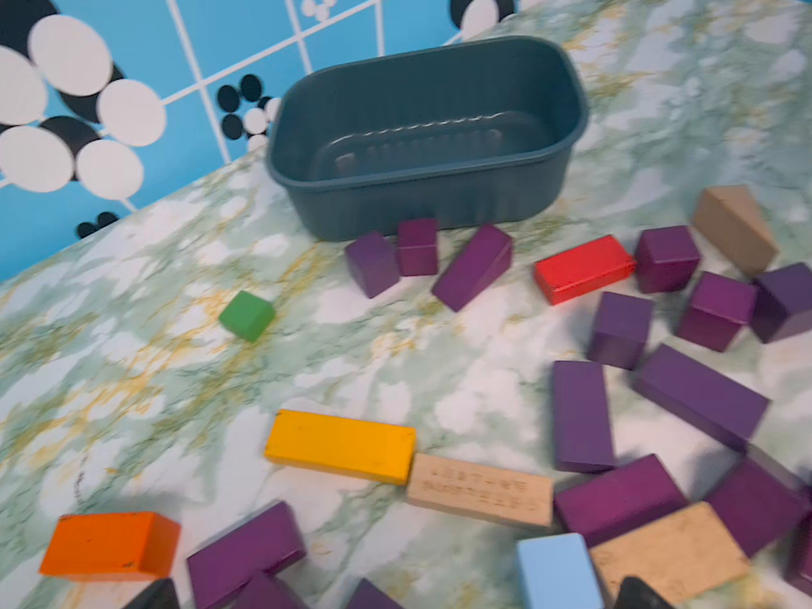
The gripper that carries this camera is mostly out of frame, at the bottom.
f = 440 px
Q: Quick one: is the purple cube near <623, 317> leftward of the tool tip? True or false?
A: false
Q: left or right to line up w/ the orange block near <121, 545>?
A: left
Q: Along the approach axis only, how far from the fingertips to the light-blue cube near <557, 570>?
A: 0.073 metres
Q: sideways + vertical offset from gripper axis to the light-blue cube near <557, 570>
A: right 0.076 metres, then down 0.085 metres
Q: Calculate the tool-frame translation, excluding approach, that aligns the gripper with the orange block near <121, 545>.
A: left 0.142 metres, then down 0.107 metres
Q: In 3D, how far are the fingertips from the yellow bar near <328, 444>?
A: 0.175 metres
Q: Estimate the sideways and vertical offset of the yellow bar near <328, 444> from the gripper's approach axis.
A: left 0.035 metres, then down 0.080 metres
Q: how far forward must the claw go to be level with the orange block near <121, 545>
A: 0.105 metres
